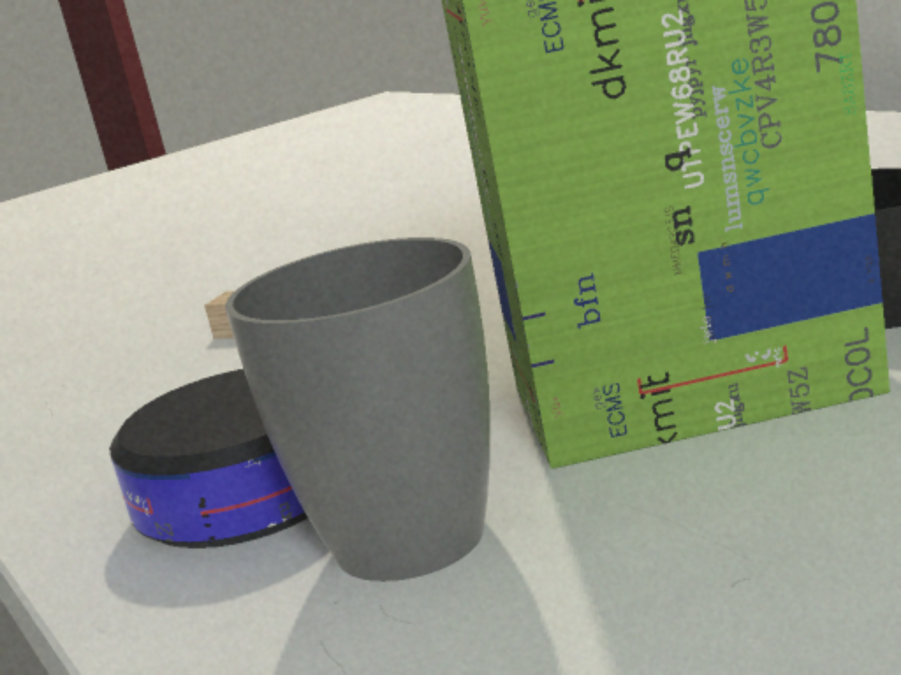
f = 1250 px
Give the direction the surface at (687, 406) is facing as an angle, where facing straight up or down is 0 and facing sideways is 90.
90°
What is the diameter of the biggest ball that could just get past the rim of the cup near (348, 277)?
2.7 inches
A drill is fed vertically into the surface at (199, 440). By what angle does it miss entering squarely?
0°
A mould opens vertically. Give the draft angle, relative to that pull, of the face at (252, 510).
0°
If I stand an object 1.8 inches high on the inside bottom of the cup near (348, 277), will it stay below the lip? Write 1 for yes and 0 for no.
1
